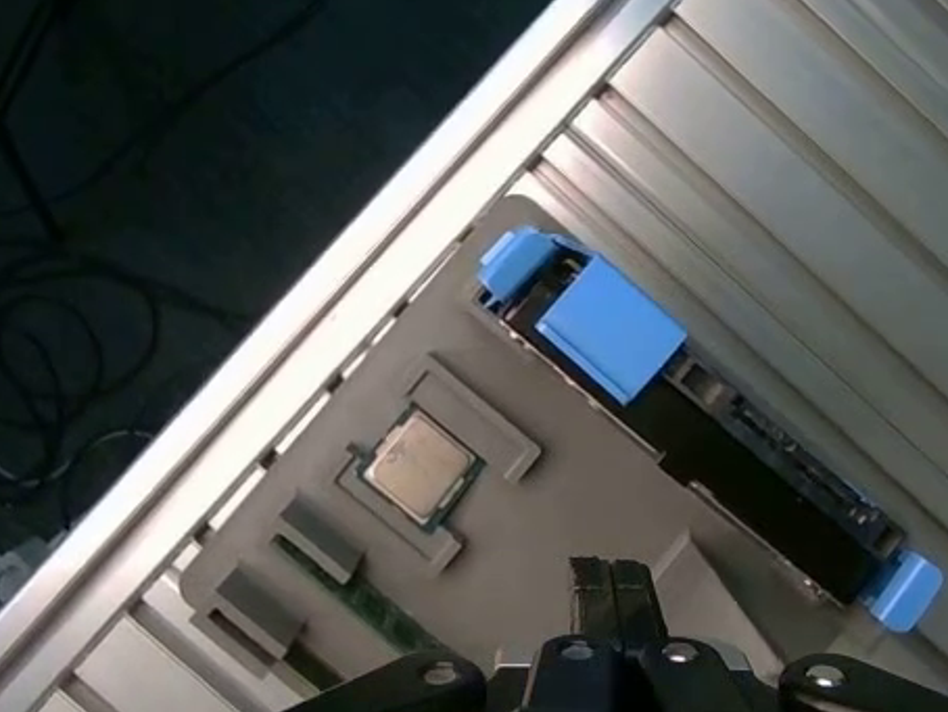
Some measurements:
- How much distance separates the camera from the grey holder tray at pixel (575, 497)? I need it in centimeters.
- 32 centimeters
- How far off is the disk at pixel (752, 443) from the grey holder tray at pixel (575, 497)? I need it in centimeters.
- 16 centimeters
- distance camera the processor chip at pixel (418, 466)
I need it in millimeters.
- 314 millimeters
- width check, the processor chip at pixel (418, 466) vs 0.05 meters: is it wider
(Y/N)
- N
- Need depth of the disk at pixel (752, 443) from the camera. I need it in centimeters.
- 18 centimeters
